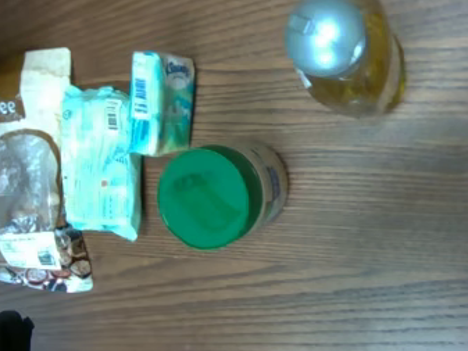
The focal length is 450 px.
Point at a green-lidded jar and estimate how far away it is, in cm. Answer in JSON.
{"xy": [222, 189], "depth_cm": 27.9}
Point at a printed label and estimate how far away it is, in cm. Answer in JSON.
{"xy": [28, 250], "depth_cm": 40.7}
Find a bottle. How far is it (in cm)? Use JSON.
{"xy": [343, 47], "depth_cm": 16.8}
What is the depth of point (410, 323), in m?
0.33
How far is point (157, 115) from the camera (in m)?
0.33
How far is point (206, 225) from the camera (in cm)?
28.6
